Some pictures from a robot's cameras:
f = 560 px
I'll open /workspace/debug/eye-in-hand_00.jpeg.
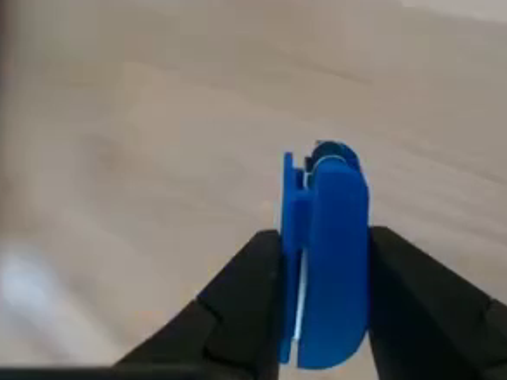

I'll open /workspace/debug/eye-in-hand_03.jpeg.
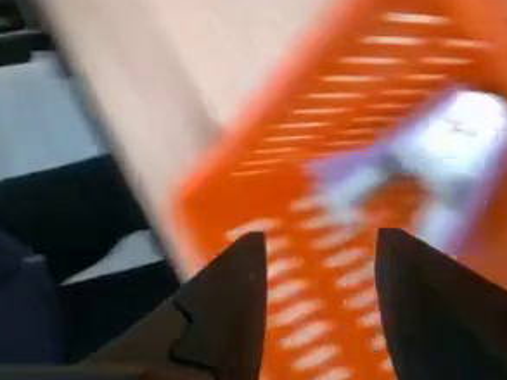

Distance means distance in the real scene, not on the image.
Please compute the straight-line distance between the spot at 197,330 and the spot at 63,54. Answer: 322 mm
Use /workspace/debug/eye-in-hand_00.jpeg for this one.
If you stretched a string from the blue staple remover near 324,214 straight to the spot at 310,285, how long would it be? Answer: 12 mm
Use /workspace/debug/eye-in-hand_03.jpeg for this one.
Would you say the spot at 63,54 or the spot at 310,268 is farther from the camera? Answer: the spot at 63,54
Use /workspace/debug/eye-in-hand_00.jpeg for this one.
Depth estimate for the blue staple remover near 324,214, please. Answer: 91 mm
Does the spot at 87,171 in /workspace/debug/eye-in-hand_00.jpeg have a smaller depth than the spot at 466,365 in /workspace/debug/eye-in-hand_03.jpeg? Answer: no
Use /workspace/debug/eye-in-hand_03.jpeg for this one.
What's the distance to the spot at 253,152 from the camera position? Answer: 147 mm
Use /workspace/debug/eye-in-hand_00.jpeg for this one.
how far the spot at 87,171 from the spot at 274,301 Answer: 272 mm
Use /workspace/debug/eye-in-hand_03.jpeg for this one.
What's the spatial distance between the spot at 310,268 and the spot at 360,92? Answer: 66 mm
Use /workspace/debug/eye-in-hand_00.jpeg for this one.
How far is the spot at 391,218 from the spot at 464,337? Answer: 135 mm
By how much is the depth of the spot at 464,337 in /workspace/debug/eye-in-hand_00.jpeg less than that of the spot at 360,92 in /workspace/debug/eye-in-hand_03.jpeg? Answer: 60 mm
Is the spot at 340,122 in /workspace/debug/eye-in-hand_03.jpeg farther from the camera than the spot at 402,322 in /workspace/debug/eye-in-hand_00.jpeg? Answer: yes
